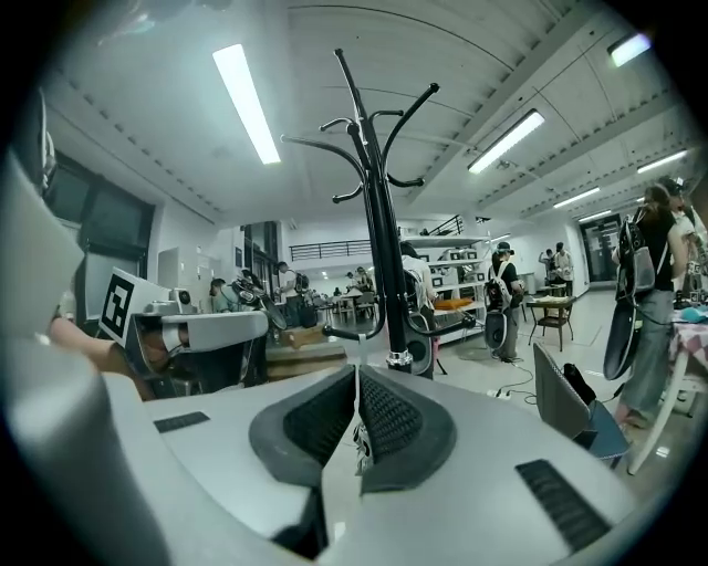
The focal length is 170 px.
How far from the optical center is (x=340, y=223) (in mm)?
4109

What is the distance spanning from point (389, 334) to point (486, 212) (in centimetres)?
464.0

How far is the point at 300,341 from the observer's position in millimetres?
2733

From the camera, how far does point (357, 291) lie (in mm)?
4124

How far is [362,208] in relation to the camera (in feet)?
9.695

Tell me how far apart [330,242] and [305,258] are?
746 mm

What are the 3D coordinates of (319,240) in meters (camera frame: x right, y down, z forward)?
(-0.969, -1.109, 4.143)

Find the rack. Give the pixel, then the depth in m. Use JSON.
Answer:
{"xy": [379, 254], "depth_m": 0.316}

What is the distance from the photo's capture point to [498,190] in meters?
2.619

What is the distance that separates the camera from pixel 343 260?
4.126 m

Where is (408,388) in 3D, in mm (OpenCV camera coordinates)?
(26, 53, 74)

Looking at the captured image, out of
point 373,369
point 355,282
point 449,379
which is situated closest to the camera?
point 373,369

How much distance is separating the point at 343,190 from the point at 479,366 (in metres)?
3.383

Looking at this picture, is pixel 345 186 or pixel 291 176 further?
pixel 345 186

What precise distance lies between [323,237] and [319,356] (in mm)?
2866

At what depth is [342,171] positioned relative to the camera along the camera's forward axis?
7.166 feet

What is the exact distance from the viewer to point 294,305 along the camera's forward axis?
3.238 metres

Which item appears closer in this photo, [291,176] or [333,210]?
[291,176]
